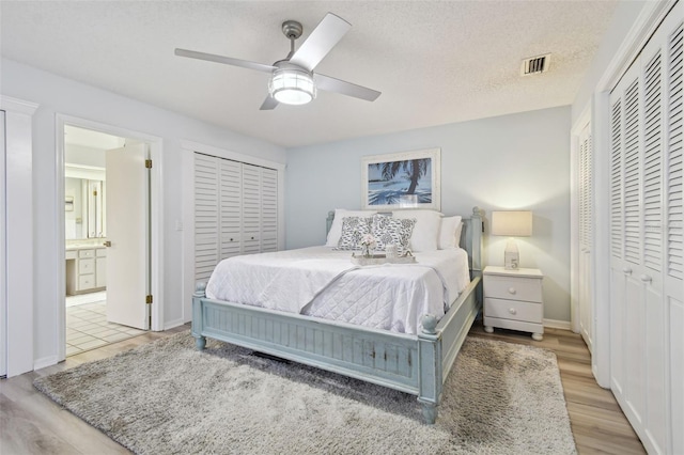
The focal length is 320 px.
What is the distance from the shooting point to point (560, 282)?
335cm

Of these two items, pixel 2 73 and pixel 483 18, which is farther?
pixel 2 73

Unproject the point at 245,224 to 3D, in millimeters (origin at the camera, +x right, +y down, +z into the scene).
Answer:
(-1328, -37, 4375)

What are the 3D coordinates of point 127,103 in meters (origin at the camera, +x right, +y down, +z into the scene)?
(-2.06, -1.20, 3.06)

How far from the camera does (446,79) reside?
268 centimetres

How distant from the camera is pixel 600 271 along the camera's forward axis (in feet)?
6.77

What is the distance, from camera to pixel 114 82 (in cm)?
273

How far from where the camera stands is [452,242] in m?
3.41

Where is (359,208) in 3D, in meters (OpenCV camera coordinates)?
(0.25, -0.26, 4.45)

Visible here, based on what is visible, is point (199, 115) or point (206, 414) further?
point (199, 115)

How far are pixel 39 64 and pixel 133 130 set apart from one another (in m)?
0.79

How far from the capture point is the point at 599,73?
217 centimetres

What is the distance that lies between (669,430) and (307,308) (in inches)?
72.9

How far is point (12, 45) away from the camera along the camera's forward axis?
2.16 meters

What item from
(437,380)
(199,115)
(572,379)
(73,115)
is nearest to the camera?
(437,380)

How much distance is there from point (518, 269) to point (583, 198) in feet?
2.92

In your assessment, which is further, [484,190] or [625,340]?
[484,190]

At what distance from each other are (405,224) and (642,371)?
2.21 meters

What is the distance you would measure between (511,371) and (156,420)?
2336mm

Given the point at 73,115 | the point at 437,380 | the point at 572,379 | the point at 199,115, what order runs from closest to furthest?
the point at 437,380 → the point at 572,379 → the point at 73,115 → the point at 199,115

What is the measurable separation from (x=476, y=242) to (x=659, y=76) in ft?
7.68

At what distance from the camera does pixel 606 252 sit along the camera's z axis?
2.03 metres

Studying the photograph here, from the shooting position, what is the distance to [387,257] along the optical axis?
8.22 feet
